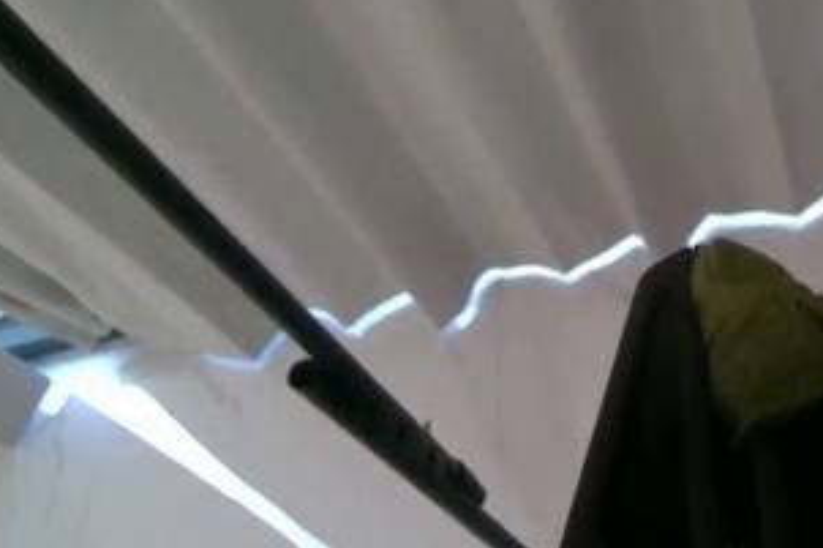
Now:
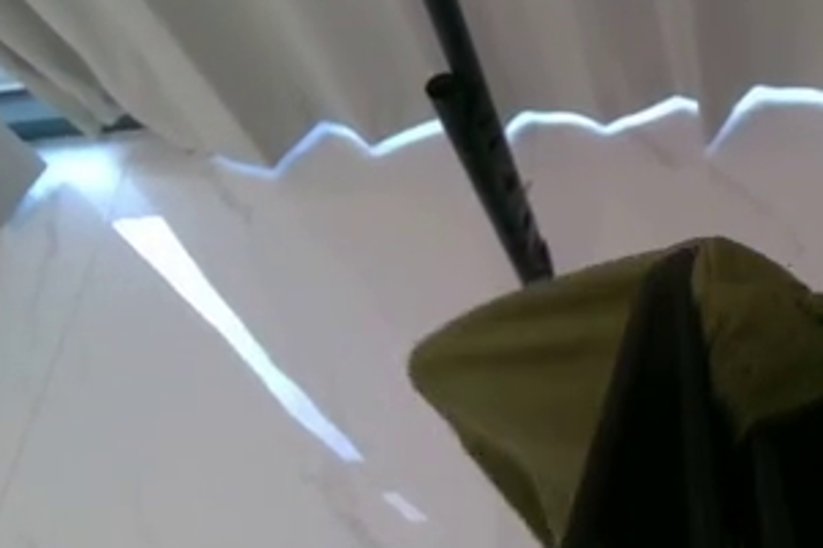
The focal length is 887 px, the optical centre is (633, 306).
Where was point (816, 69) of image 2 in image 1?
[761, 192]
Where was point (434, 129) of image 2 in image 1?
[405, 301]
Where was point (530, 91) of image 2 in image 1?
[488, 250]
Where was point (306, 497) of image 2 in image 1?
out of view
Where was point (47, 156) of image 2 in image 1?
[50, 372]
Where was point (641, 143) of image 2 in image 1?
[606, 286]
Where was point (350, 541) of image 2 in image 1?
out of view
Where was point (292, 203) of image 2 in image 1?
[276, 390]
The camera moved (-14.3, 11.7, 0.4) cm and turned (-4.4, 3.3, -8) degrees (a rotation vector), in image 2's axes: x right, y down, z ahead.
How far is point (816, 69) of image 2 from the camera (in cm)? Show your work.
Same point in image 1: (761, 192)
Lens distortion: small
Without the rotation = (761, 192) rotated by (4.4, -3.3, 8) degrees = (730, 139)
Shift in x = 730 - 816 = -86 px
Pixels from centre = 730 - 633 = 97 px
Depth = (focal length * move right - pixels from centre * move ahead) / shift = (887 * (-14.3) - 97 * 0.4) / (-86) = (-12684.1 - 38.8) / (-86) = -12722.9 / (-86) = 147.9 cm
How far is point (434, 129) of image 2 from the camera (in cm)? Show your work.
Same point in image 1: (405, 301)
Lens distortion: small
Without the rotation = (405, 301) rotated by (4.4, -3.3, 8) degrees = (356, 196)
Shift in x = 356 - 434 = -78 px
Pixels from centre = 356 - 633 = -277 px
Depth = (focal length * move right - pixels from centre * move ahead) / shift = (887 * (-14.3) - (-277) * 0.4) / (-78) = (-12684.1 - (-110.8)) / (-78) = -12573.3 / (-78) = 161.2 cm
